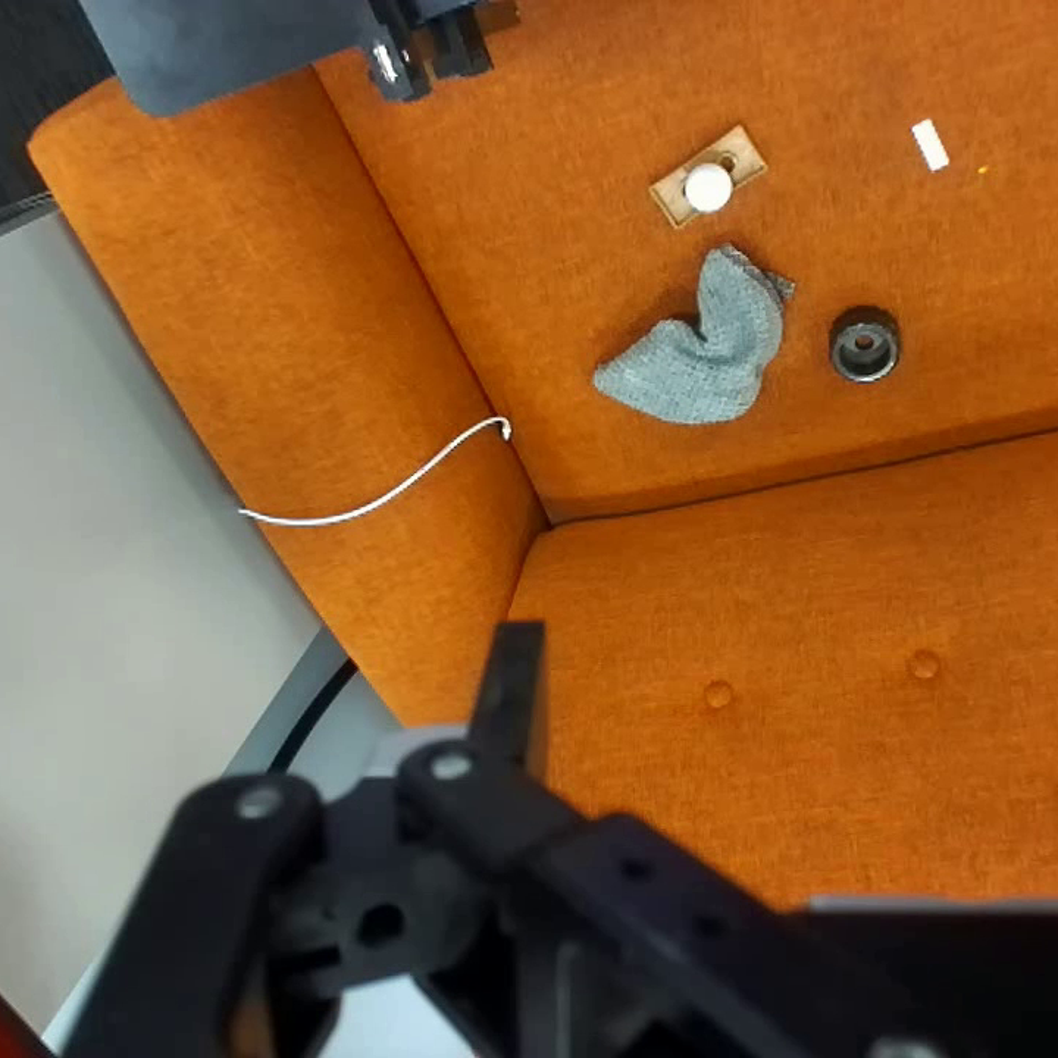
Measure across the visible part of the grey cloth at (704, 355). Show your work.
Physical size: about 16.5 cm
Opposite edges: (648, 413), (780, 278)
Apparent size = sqrt((780 - 648)^2 + (413 - 278)^2) = 189 px
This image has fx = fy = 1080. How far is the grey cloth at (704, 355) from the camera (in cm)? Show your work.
Distance = focal length * physical size / apparent size = 1080 * 16.5 / 189 = 94.3 cm
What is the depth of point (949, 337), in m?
0.944
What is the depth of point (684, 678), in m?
0.942
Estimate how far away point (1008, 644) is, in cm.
84.3
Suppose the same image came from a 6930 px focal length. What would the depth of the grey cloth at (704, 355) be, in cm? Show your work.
Distance = focal length * physical size / apparent size = 6930 * 16.5 / 189 = 605.0 cm
